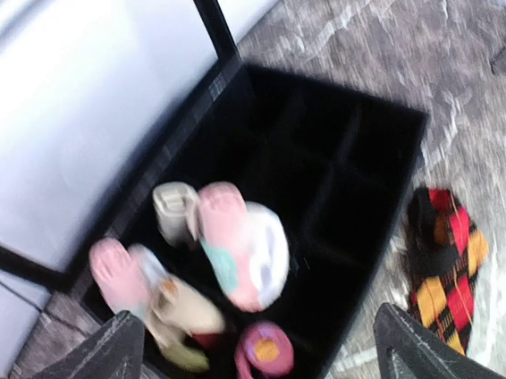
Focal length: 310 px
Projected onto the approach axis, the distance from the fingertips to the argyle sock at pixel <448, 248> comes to 13 centimetres.
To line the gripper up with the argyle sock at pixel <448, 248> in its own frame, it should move 19 centimetres to the right and 9 centimetres down.
